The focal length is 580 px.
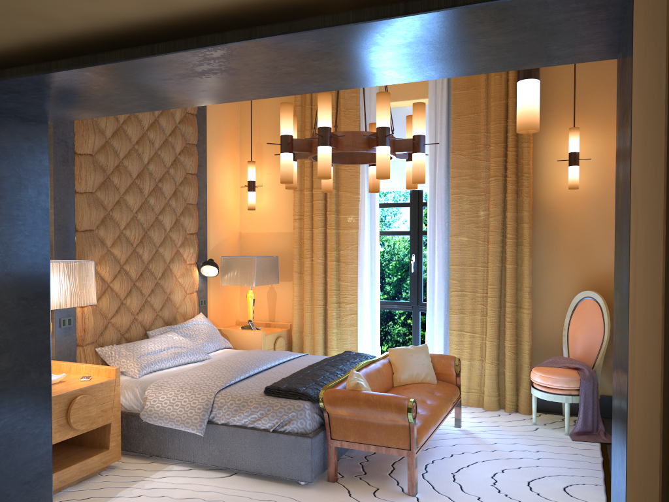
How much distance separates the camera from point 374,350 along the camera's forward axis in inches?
235

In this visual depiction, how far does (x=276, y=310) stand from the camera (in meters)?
6.48

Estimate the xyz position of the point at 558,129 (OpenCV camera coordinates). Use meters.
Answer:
(2.04, -1.22, 5.29)

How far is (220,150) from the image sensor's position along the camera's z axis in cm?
626

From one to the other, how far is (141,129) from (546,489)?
13.7 feet

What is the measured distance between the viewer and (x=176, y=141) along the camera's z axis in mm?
5434

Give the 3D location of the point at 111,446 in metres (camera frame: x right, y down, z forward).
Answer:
(-1.50, 1.24, 3.90)

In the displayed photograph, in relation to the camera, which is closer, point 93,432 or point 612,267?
point 93,432

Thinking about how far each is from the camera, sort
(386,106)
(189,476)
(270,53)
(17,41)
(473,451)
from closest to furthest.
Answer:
1. (270,53)
2. (17,41)
3. (386,106)
4. (189,476)
5. (473,451)

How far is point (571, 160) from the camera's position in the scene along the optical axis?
5.04m

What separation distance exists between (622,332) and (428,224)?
4267mm

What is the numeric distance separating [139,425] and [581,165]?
4.30m

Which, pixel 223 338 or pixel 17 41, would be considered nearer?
pixel 17 41

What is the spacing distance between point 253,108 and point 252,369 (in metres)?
3.31

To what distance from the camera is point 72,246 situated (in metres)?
4.38

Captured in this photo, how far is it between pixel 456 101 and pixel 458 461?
10.7ft

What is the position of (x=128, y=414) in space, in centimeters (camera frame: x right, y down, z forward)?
(-148, 108, 415)

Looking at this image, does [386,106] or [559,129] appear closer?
[386,106]

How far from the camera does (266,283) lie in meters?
5.97

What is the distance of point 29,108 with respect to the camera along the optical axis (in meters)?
2.47

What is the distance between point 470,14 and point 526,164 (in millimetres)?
4010

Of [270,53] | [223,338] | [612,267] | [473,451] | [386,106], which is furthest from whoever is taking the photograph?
[223,338]

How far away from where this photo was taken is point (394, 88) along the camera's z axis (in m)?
5.88
